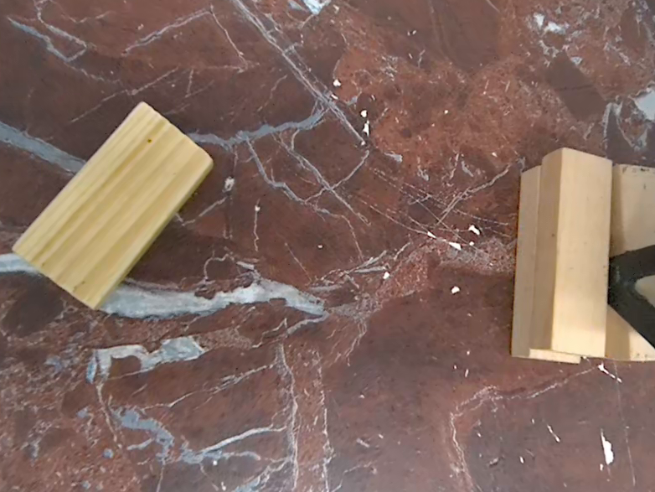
**Question:** Using clock directions with 12 straight ahead, is the grooved pale block located at 574,178 nearer 9 o'clock or 3 o'clock for someone behind the camera facing the same way?
**Answer:** 3 o'clock

**Question:** A cursor meant for the pale wood block located at 144,172 was placed on the grooved pale block located at 574,178 by mistake. Which direction, as seen in this photo, corrects it: right or left?
**Answer:** Left

